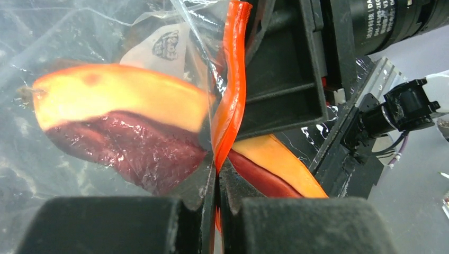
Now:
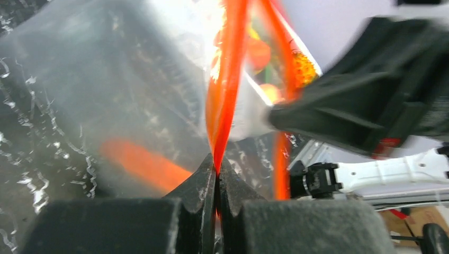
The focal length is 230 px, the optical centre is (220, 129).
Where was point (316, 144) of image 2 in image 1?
[385, 72]
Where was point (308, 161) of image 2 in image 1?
[379, 93]
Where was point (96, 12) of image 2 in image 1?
out of view
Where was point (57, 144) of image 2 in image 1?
hidden
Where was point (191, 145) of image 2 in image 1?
hidden
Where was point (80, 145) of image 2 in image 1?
hidden
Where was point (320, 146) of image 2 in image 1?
[389, 73]
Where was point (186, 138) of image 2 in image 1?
hidden
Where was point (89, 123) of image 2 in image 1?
hidden
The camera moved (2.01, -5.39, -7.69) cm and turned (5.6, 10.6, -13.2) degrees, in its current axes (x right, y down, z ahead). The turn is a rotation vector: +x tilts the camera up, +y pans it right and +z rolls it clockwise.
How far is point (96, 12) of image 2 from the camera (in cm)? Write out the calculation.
Match in image 1: out of view, so can't triangulate
Estimated depth ≈ 46.0 cm
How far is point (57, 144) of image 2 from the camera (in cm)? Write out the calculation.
Match in image 1: hidden, so can't triangulate
Estimated depth ≈ 34.8 cm
